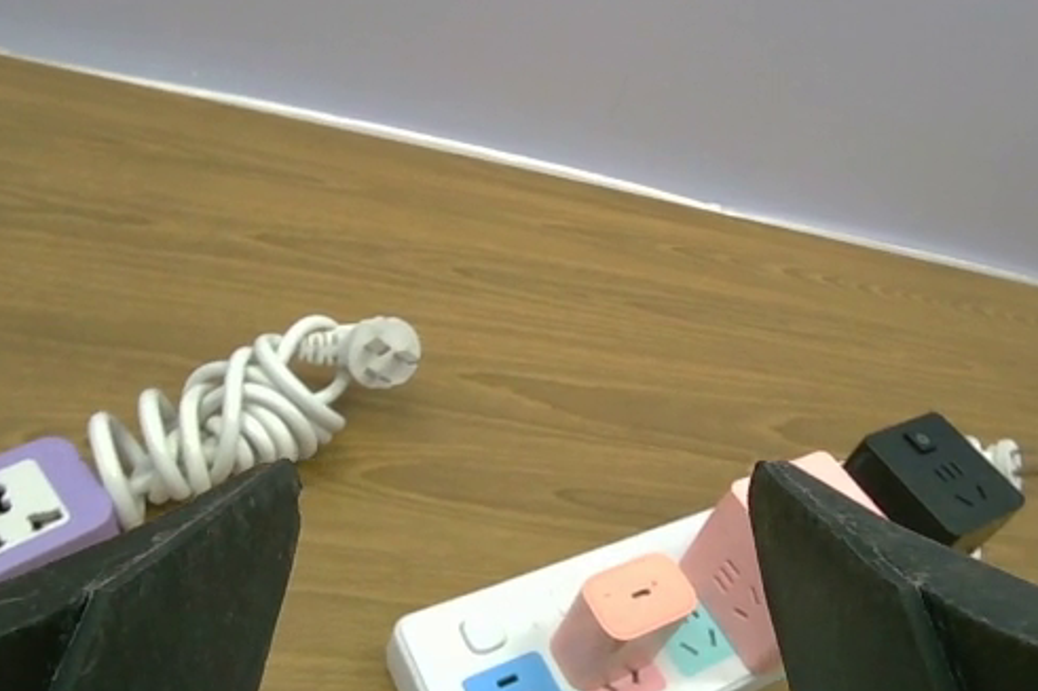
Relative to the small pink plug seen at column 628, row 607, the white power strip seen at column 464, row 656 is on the left in the image.
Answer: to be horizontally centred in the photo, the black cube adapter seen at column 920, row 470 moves left.
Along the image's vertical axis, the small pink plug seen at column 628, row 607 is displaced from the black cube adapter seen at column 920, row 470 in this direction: down.
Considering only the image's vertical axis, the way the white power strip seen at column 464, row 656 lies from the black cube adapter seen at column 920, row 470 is down.
